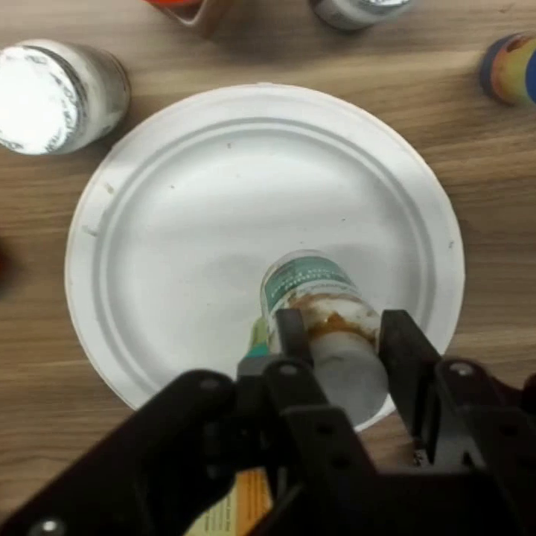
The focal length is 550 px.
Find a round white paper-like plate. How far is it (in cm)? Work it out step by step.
Position in the image: (227, 190)
Opposite edges: (64, 269), (448, 198)
Size in pixels = √((448 - 64)² + (269 - 198)²) = 391 px
Actual size ≈ 20.8 cm
Distance from the camera = focal length × actual size / size in pixels = 550 × 20.8 / 391 = 29.3 cm
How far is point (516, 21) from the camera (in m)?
0.270
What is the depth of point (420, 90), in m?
0.283
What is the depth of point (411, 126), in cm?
28.9
